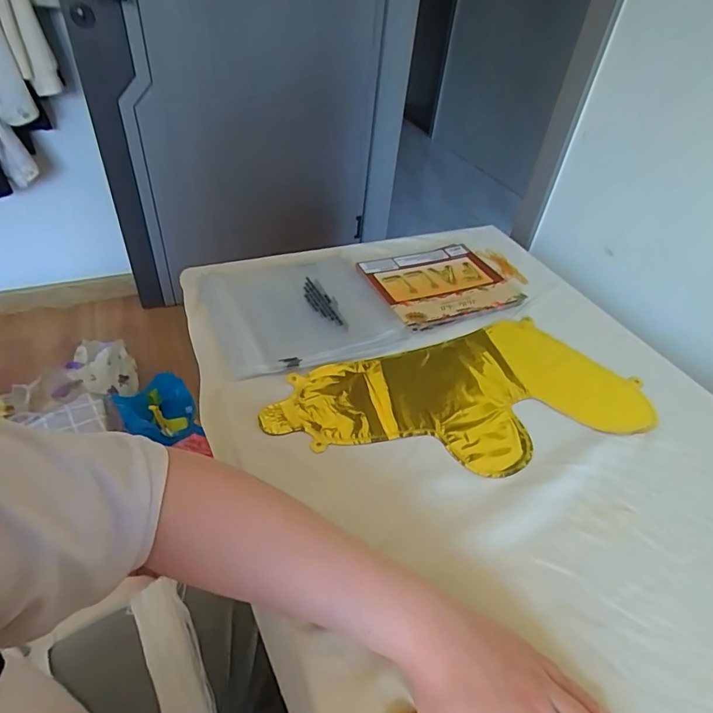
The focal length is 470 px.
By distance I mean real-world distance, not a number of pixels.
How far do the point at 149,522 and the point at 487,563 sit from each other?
26.8 centimetres

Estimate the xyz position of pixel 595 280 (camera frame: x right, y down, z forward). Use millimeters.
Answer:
(459, -146, 898)

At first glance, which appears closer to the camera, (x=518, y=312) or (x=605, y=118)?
(x=518, y=312)

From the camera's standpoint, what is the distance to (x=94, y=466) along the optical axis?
30.8 cm

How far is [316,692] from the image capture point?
0.325 m

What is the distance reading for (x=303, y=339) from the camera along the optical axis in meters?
0.565

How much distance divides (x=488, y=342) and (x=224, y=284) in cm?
36.6

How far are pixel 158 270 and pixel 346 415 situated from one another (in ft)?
4.918

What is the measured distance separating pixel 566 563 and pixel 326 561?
0.725ft

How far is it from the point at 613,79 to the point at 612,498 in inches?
30.48

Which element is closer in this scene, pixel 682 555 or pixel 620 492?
pixel 682 555

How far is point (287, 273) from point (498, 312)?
0.309 metres

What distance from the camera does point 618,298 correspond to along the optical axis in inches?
34.42

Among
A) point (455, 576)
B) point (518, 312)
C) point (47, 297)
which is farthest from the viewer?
point (47, 297)

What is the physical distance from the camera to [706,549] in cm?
42.3

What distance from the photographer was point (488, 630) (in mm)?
325

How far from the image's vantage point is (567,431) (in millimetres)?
514

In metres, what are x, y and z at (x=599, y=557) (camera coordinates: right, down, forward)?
(0.214, 0.176, 0.412)

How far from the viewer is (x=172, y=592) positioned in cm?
55.4

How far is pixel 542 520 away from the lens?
0.431m

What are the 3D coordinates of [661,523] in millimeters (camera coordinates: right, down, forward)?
(287, 157, 441)

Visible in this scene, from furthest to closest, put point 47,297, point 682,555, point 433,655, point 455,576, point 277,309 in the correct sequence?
point 47,297
point 277,309
point 682,555
point 455,576
point 433,655
